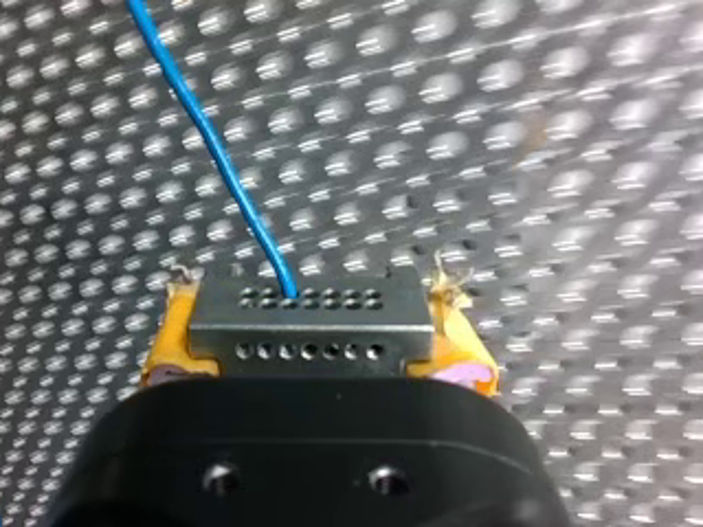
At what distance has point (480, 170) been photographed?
24.2 centimetres

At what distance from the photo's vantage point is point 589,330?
9.95 inches

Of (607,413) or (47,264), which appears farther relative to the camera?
(47,264)

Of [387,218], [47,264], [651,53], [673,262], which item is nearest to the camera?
[651,53]

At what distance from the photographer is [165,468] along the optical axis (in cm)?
7.4

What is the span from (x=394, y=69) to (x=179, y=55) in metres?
0.09

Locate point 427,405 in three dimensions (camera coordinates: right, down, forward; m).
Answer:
(0.010, 0.018, 0.084)

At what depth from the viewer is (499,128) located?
23.4 centimetres

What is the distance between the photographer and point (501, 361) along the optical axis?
0.27 metres

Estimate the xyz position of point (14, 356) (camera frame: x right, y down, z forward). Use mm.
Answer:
(-186, 51, 352)

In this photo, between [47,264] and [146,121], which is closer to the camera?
[146,121]

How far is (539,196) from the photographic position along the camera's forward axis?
0.24 metres

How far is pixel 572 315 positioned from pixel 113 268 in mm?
205

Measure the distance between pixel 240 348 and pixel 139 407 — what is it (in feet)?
0.12

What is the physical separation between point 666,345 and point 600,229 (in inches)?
1.98

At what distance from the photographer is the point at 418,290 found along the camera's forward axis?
12.6 cm

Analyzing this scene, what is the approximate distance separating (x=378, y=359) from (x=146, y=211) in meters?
0.20

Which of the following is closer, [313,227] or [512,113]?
[512,113]

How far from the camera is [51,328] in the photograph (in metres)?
0.34

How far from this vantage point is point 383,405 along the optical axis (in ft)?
0.28

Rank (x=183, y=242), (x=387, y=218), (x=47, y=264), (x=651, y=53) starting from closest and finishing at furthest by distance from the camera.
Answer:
1. (x=651, y=53)
2. (x=387, y=218)
3. (x=183, y=242)
4. (x=47, y=264)

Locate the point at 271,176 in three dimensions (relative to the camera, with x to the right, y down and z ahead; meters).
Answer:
(-0.033, -0.035, 0.267)
